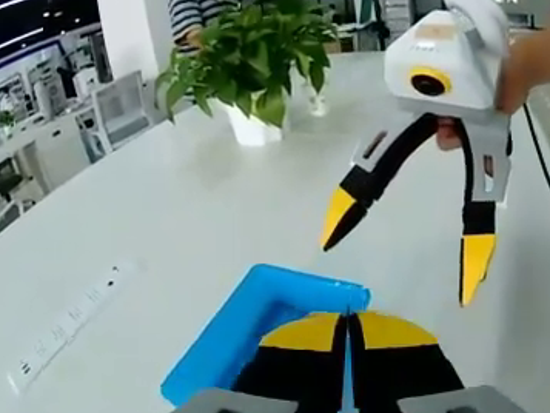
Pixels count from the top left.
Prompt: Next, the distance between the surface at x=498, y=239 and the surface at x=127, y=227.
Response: About 58.9 centimeters apart.

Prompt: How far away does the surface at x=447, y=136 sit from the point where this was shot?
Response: Looks like 22.4 centimeters.

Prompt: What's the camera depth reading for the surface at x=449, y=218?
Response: Somewhere near 38.2 centimeters.

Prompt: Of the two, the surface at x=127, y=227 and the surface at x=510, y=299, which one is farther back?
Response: The more distant is the surface at x=127, y=227.

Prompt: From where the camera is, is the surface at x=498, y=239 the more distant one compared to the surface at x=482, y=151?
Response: Yes

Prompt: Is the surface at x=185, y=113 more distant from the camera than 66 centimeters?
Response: Yes

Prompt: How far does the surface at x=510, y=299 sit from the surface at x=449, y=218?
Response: It's about 15.3 centimeters.

